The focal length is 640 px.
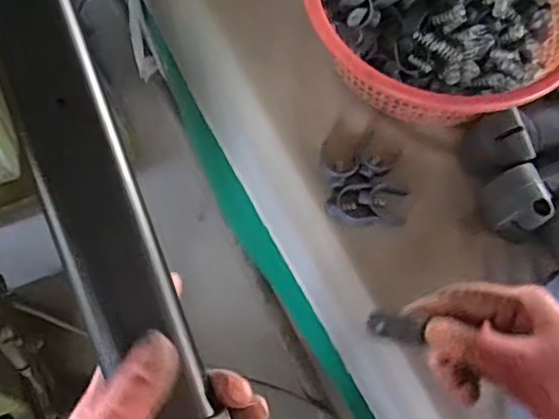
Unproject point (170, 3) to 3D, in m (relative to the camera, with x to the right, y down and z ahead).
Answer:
(-0.146, -0.268, 0.880)

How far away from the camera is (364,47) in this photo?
701 mm

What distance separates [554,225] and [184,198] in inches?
36.51

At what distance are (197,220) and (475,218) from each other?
0.850 meters

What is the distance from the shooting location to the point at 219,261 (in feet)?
4.775

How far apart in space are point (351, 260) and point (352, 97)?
0.193m

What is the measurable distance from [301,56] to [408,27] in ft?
0.387

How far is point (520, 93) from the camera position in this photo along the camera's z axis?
666mm

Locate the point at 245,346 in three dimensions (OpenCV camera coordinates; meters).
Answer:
(-0.082, 0.325, 1.478)

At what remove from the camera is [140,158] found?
1.567m

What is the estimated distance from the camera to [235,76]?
0.765 metres

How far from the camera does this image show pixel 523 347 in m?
0.374

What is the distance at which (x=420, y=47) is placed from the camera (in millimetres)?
714

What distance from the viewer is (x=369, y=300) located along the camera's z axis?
643mm

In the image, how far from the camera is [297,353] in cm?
115.7

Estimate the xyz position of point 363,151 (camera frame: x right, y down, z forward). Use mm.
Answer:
(90, -59, 704)
